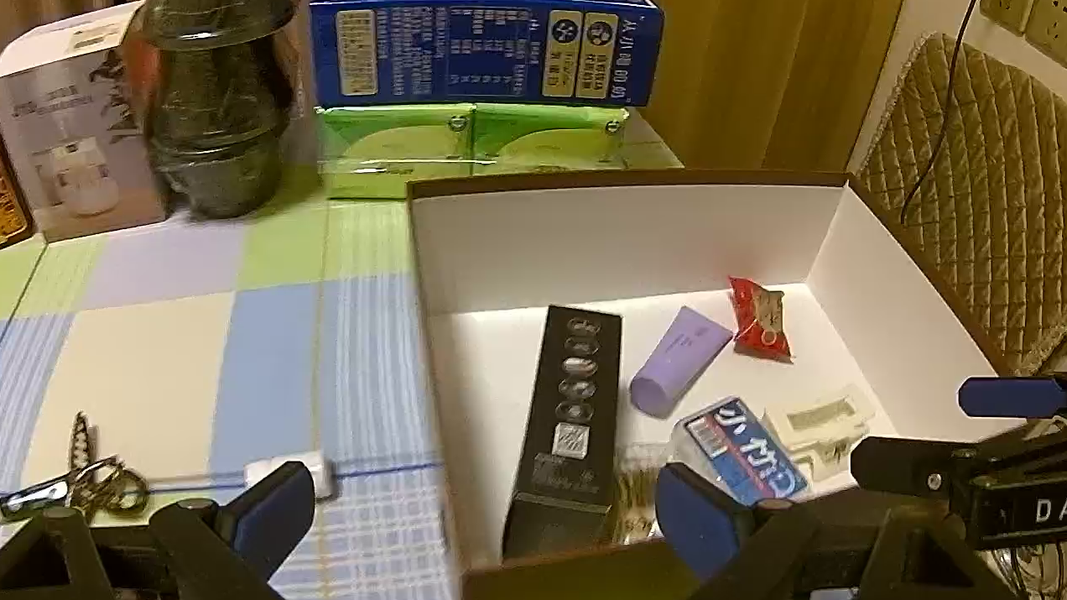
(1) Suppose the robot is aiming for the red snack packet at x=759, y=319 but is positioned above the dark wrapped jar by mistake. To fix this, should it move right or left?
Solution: right
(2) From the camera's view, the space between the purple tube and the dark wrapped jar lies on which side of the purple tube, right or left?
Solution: left
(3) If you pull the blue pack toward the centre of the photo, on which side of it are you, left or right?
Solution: left
